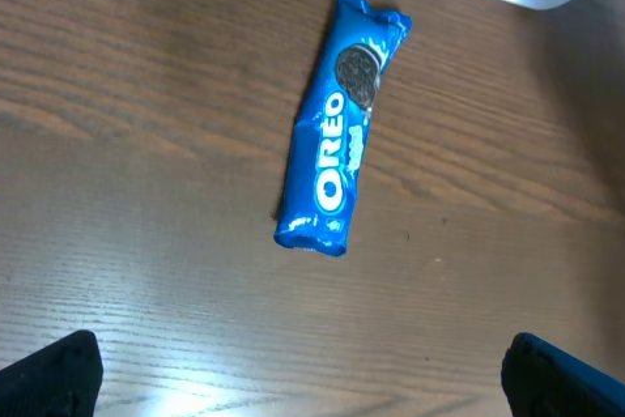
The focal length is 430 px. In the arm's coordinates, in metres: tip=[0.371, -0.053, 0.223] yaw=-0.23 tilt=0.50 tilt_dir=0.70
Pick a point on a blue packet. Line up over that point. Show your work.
Blue packet: pixel (370, 30)
Where the gripper would land: (202, 233)
Offset right in the image ≈ 0.119 m
Offset up in the image ≈ 0.151 m
Image right, in the arm's axes = (cos(yaw), sin(yaw)) = (cos(-0.23), sin(-0.23)) = (0.974, -0.228)
Image up, in the arm's axes = (-sin(yaw), cos(yaw)) = (0.228, 0.974)
Move = offset right × image right + offset up × image up = 0.119 × (0.974, -0.228) + 0.151 × (0.228, 0.974) = (0.150, 0.120) m
Goal = tip + move = (0.371, -0.053) + (0.150, 0.120) = (0.521, 0.067) m
Distance to move = √(0.150² + 0.120²) = 0.192 m
Lined up before the move (within 0.02 m)? 0.192 ≥ 0.02, so no
